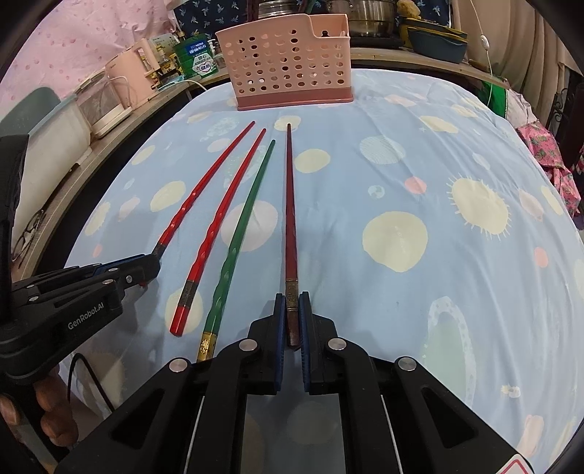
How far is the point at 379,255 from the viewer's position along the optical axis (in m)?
0.134

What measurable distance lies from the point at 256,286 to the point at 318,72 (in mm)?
291

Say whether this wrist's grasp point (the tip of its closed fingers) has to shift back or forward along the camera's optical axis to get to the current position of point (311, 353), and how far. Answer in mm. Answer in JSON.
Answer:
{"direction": "back", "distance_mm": 58}

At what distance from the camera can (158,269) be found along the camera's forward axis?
5.98 inches

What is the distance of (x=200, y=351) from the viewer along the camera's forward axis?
11.5cm

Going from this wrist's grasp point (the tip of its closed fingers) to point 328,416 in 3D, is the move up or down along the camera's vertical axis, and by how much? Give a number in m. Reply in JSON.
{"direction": "down", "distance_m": 0.049}

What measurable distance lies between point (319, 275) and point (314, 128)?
0.176m

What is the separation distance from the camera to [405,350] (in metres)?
0.099

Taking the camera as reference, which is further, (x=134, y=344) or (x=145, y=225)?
(x=145, y=225)

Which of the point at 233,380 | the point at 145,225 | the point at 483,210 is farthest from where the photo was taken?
the point at 145,225

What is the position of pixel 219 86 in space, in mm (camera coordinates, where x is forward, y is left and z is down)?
(463, 195, -415)

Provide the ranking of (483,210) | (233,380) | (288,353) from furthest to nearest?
(483,210), (288,353), (233,380)

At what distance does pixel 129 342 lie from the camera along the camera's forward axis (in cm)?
12.6

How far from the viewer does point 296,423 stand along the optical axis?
8.8 centimetres

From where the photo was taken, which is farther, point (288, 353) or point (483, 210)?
point (483, 210)

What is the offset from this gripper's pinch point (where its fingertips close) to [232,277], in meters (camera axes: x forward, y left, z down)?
(0.014, 0.041, -0.015)

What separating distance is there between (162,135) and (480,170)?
0.470 metres

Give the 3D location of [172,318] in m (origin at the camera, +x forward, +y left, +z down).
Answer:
(0.133, 0.083, 0.050)

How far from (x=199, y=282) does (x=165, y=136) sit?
314 millimetres

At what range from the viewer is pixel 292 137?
0.735 ft

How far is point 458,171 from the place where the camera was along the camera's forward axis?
0.160 m

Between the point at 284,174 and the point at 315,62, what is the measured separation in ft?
0.637

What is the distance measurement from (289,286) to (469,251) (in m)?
0.124

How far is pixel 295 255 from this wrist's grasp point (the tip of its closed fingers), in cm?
3.3

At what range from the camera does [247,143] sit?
0.235m

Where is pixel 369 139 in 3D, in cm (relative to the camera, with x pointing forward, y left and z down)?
(20.2, -7.7, -10.7)
